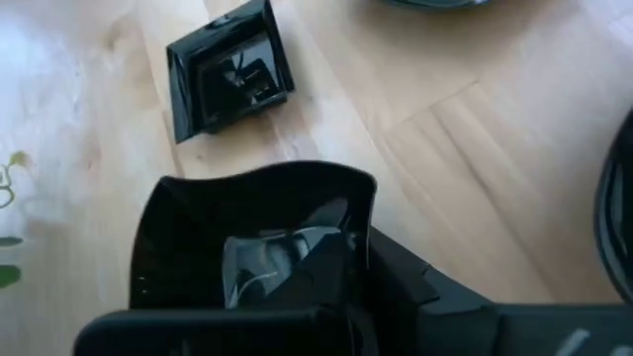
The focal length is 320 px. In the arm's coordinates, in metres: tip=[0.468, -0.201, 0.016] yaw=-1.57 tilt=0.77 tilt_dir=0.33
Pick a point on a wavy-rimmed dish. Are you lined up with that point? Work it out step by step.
Wavy-rimmed dish: pixel (251, 232)
Going straight down, the gripper lands at: (358, 245)
Gap right in the image ≈ -0.039 m
Gap up in the image ≈ 0.004 m
Image right, in the arm's axes = (cos(yaw), sin(yaw)) = (cos(-1.57), sin(-1.57)) = (0.001, -1.000)
Image up, in the arm's axes = (-sin(yaw), cos(yaw)) = (1.000, 0.001)
Move = gap right × image right + gap up × image up = -0.039 × (0.001, -1.000) + 0.004 × (1.000, 0.001) = (0.004, 0.039) m
New position = tip + move = (0.468, -0.201) + (0.004, 0.039) = (0.472, -0.162) m
Distance to move = √(0.004² + 0.039²) = 0.039 m
Lined up (within 0.02 m)? 0.039 ≥ 0.02, so no
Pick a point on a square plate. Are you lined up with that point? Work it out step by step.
Square plate: pixel (229, 68)
Going straight down, the gripper lands at: (358, 245)
Gap right in the image ≈ -0.061 m
Gap up in the image ≈ 0.092 m
Image right, in the arm's axes = (cos(yaw), sin(yaw)) = (cos(-1.57), sin(-1.57)) = (0.001, -1.000)
Image up, in the arm's axes = (-sin(yaw), cos(yaw)) = (1.000, 0.001)
Move = gap right × image right + gap up × image up = -0.061 × (0.001, -1.000) + 0.092 × (1.000, 0.001) = (0.092, 0.061) m
New position = tip + move = (0.468, -0.201) + (0.092, 0.061) = (0.560, -0.140) m
Distance to move = √(0.092² + 0.061²) = 0.110 m
Lined up (within 0.02 m)? 0.110 ≥ 0.02, so no
